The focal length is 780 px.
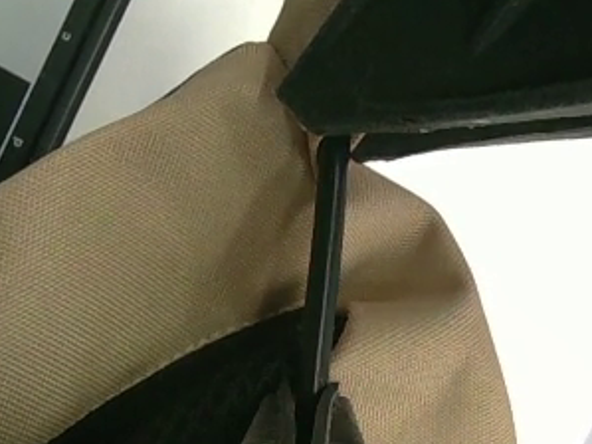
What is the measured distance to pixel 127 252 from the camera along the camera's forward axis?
0.491 feet

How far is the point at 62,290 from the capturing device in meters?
0.142

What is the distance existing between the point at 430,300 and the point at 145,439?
0.209 feet

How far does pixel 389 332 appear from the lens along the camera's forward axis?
0.499ft

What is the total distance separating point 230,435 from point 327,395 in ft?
0.062

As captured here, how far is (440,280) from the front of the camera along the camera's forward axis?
16.5 cm

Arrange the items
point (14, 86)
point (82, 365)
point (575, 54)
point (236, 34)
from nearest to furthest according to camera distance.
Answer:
point (575, 54) → point (82, 365) → point (14, 86) → point (236, 34)

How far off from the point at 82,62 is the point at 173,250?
122 mm

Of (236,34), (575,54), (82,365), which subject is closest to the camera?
(575,54)

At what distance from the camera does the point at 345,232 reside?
160mm

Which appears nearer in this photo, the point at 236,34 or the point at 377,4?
the point at 377,4

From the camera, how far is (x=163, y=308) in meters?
0.151

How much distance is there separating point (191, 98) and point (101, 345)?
2.00 inches

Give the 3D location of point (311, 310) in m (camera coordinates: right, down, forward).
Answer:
(0.003, 0.016, 0.144)

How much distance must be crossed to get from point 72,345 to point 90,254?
0.017 m

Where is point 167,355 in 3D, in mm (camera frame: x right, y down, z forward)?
(-25, 26, 151)

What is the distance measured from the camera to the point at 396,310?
0.156 metres

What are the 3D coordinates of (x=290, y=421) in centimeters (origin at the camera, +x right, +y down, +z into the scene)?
(-0.1, 3.3, 12.7)

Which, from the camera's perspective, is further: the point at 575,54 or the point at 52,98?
the point at 52,98

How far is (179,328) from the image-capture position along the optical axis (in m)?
0.153

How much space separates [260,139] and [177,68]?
0.136 meters

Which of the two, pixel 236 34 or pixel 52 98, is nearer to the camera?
pixel 52 98

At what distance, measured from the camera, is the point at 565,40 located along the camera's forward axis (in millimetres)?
115
